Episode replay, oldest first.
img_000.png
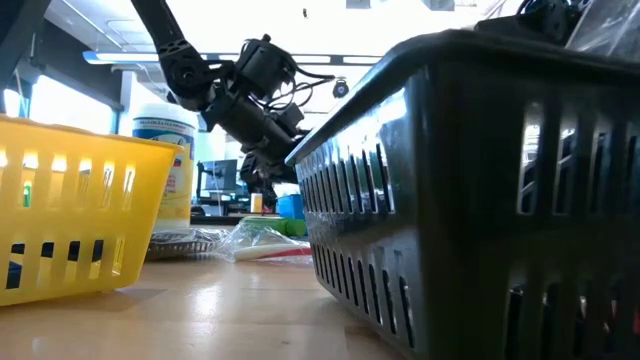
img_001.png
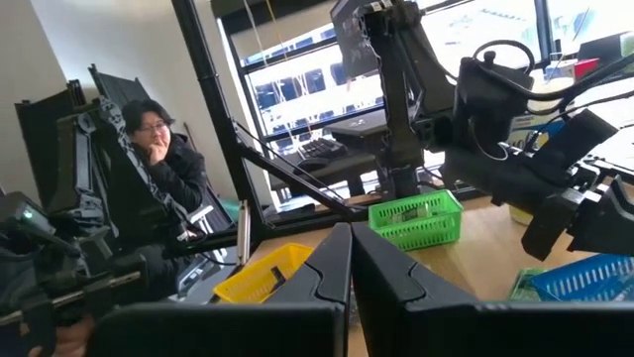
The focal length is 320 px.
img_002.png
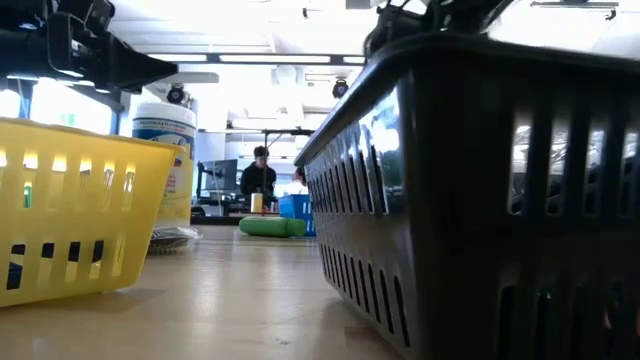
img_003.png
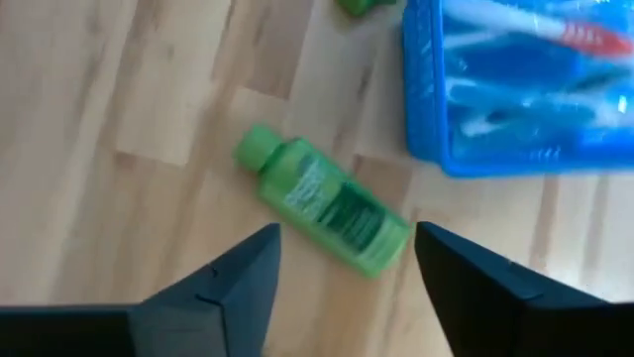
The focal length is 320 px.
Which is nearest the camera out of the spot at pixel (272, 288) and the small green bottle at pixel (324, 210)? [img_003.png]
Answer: the spot at pixel (272, 288)
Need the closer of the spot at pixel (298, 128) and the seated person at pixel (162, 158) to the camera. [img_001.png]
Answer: the seated person at pixel (162, 158)
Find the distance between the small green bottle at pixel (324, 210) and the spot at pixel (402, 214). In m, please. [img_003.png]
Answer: 0.05 m
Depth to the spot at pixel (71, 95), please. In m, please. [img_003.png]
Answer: 0.15 m
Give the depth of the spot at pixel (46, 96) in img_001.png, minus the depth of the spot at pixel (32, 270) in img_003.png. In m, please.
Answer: 2.16 m
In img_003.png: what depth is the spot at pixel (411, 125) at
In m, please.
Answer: 0.18 m
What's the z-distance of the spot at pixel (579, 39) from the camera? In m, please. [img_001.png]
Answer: 2.94 m
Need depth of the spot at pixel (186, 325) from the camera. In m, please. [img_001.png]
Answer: 0.03 m
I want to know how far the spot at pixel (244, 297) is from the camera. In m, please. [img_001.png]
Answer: 0.49 m
